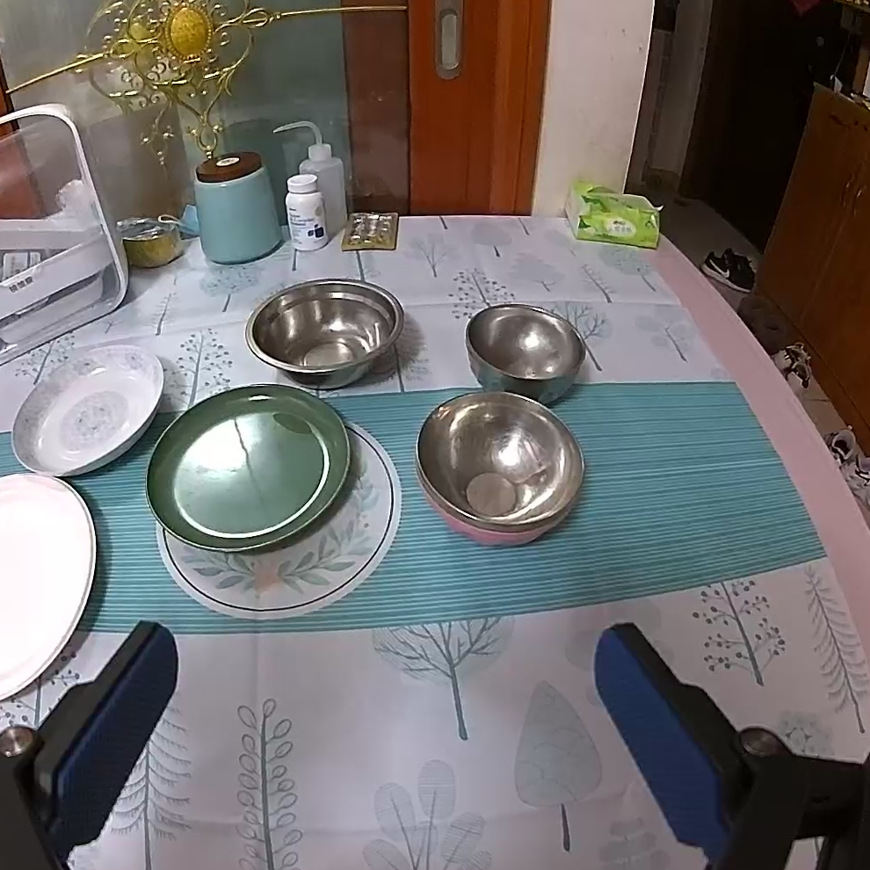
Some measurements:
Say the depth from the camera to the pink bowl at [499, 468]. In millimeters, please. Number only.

400

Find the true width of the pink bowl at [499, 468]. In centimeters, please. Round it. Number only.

12

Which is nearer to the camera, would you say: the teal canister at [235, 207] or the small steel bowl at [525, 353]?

small steel bowl

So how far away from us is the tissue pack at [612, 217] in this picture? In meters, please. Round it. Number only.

0.67

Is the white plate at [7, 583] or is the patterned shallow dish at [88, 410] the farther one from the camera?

patterned shallow dish

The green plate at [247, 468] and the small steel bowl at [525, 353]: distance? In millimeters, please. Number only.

274

